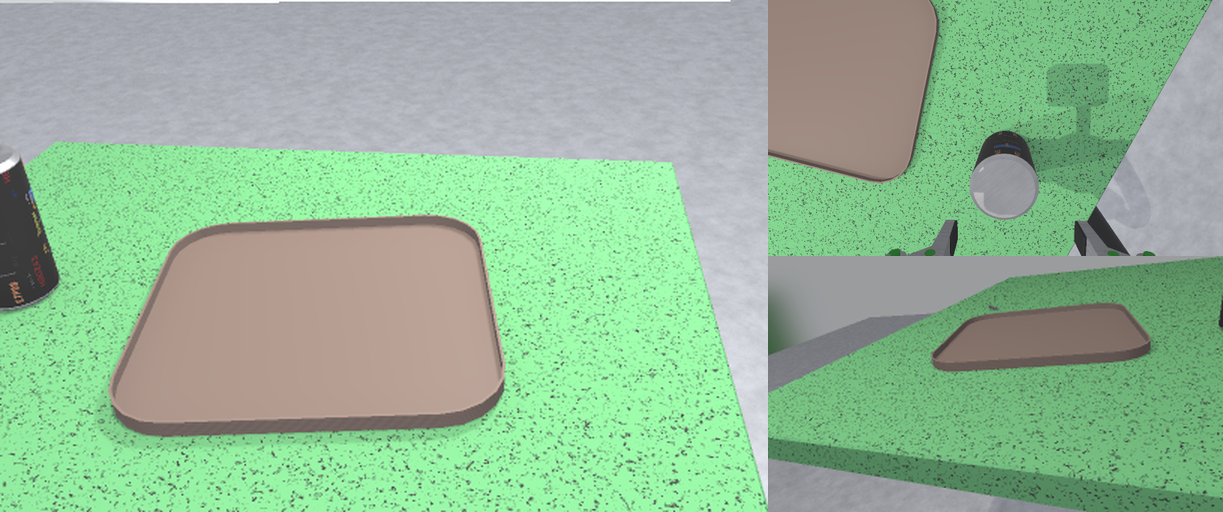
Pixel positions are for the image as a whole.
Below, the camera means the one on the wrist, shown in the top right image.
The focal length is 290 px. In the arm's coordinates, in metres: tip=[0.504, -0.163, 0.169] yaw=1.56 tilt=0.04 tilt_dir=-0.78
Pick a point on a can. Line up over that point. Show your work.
Can: pixel (1004, 177)
Going straight down, the gripper lands at: (1012, 168)
Gap right in the picture: about -0.008 m
Gap up in the picture: about -0.009 m
Picture right, in the arm's axes = (cos(yaw), sin(yaw)) = (cos(1.56), sin(1.56)) = (0.011, 1.000)
Picture up, in the arm's axes = (-sin(yaw), cos(yaw)) = (-1.000, 0.011)
Move = gap right * picture right + gap up * picture up = -0.008 * (0.011, 1.000) + (-0.009) * (-1.000, 0.011) = (0.009, -0.008) m
New position = tip + move = (0.504, -0.163) + (0.009, -0.008) = (0.513, -0.171) m
Length of the move = sqrt(0.009^2 + (-0.008)^2) = 0.012 m
Lined up to begin with (within 0.02 m)? 0.012 < 0.02, so yes
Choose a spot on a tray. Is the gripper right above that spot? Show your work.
Tray: pixel (848, 83)
Going straight down, the gripper lands at: (1012, 168)
Gap right in the picture: about -0.214 m
Gap up in the picture: about 0.074 m
Picture right, in the arm's axes = (cos(yaw), sin(yaw)) = (cos(1.56), sin(1.56)) = (0.011, 1.000)
Picture up, in the arm's axes = (-sin(yaw), cos(yaw)) = (-1.000, 0.011)
Move = gap right * picture right + gap up * picture up = -0.214 * (0.011, 1.000) + 0.074 * (-1.000, 0.011) = (-0.076, -0.213) m
New position = tip + move = (0.504, -0.163) + (-0.076, -0.213) = (0.428, -0.376) m
Length of the move = sqrt((-0.076)^2 + (-0.213)^2) = 0.226 m
Lined up (within 0.02 m)? 0.226 >= 0.02, so no
